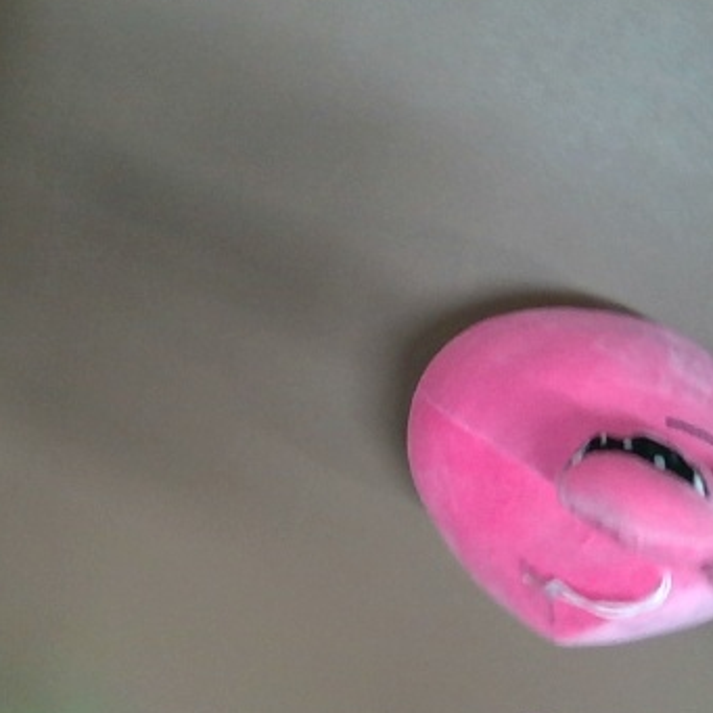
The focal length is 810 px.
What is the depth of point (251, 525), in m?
0.520
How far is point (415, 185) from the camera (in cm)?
41.8
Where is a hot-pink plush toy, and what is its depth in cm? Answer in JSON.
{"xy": [594, 463], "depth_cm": 28.7}
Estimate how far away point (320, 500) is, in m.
0.504
